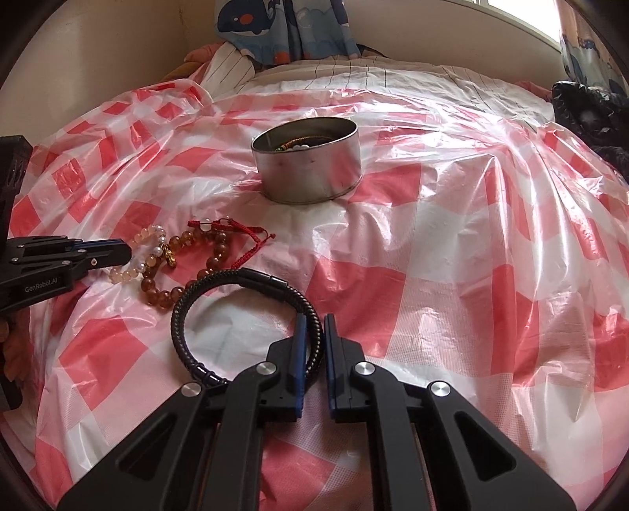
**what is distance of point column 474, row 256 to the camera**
About 4.7 inches.

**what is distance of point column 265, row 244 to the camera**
About 6.3 inches.

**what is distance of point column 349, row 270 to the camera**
About 5.5 inches.

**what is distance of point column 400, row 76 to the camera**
About 20.1 inches.

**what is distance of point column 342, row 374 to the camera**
About 3.1 inches.

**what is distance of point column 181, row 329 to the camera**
About 4.4 inches.

